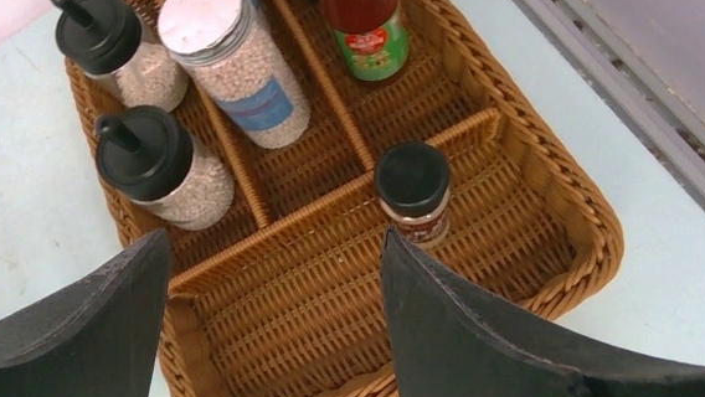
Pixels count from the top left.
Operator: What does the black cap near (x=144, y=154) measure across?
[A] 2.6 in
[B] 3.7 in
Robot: [A] 2.6 in
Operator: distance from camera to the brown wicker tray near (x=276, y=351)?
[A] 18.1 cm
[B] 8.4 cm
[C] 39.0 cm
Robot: [C] 39.0 cm
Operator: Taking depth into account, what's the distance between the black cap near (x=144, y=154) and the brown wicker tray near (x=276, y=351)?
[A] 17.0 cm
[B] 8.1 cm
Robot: [A] 17.0 cm
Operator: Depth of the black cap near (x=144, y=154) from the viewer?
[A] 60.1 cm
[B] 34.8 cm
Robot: [B] 34.8 cm
